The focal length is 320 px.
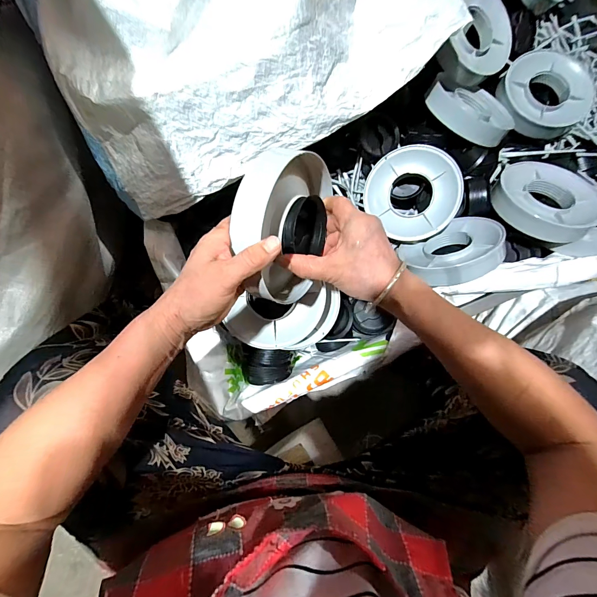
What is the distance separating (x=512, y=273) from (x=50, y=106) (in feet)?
2.33

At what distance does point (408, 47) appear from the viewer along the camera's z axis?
443 millimetres

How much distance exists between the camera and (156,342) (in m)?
0.26

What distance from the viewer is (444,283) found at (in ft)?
1.55

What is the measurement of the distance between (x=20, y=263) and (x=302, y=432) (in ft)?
1.60

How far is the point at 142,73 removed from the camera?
37.2 centimetres

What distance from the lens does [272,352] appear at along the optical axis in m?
0.52

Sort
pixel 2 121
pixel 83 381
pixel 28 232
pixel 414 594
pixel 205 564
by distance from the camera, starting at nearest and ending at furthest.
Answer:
pixel 414 594 → pixel 205 564 → pixel 83 381 → pixel 2 121 → pixel 28 232

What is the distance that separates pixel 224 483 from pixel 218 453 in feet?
0.11

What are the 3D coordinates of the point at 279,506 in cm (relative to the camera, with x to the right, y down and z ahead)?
(-1.6, 17.9, 27.0)

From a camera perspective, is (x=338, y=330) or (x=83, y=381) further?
(x=338, y=330)

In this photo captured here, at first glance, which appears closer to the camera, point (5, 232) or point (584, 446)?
point (584, 446)

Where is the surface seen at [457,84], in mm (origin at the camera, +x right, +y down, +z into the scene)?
(284, -382, 564)

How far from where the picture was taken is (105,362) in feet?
0.83

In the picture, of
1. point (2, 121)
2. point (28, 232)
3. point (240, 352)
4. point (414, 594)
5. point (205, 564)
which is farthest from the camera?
point (240, 352)

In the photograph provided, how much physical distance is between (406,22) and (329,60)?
13.4cm

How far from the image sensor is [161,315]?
257mm

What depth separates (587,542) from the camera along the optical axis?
187 mm

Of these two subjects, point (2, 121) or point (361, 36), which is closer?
point (2, 121)

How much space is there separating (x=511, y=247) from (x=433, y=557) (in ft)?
1.68

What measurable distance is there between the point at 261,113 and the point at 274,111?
1.8 cm

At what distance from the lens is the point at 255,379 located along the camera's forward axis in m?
0.53

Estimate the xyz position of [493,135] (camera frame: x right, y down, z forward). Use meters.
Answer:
(0.332, -0.278, 0.537)
